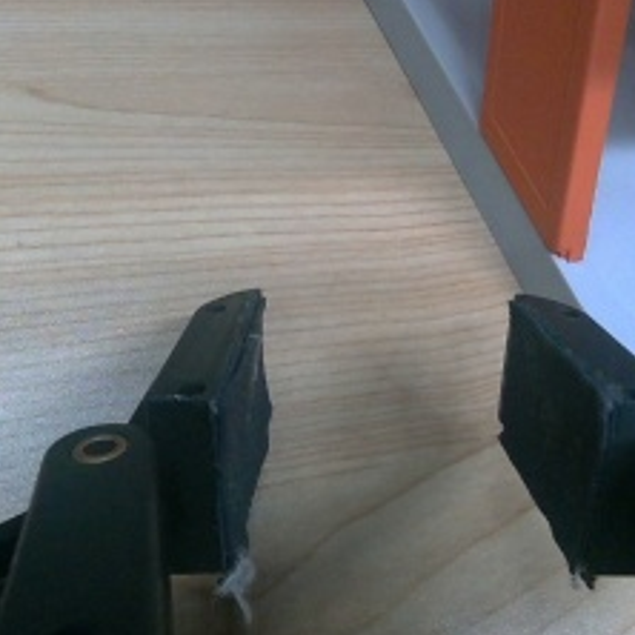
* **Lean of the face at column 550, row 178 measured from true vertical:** 1 degree
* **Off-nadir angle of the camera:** 33 degrees
